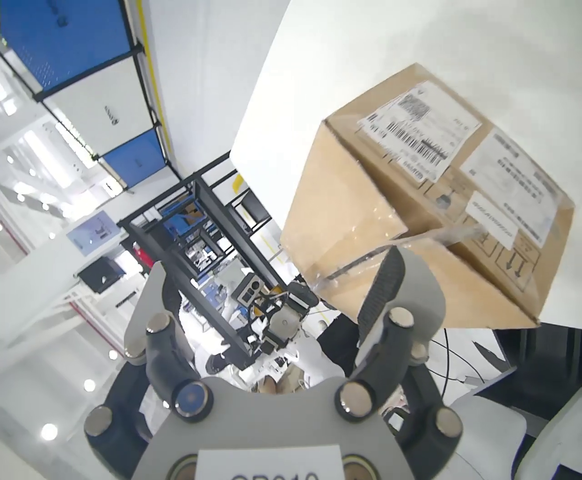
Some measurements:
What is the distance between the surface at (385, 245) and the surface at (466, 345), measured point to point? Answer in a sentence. The distance from the surface at (385, 245) to the surface at (466, 345) is 1.084 m.
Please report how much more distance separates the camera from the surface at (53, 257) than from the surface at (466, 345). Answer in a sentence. The range offset of the surface at (53, 257) beyond the surface at (466, 345) is 2.041 m.
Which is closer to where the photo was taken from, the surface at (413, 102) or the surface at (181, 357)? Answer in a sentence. In this photo, of the surface at (413, 102) and the surface at (181, 357), the one closer to the camera is the surface at (181, 357).
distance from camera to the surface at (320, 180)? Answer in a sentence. Seen from the camera, the surface at (320, 180) lies at a depth of 0.239 m.
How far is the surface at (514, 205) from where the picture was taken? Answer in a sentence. The surface at (514, 205) is at a depth of 0.178 m.
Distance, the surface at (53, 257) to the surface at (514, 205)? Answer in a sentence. The direct distance between the surface at (53, 257) and the surface at (514, 205) works out to 4.439 m.
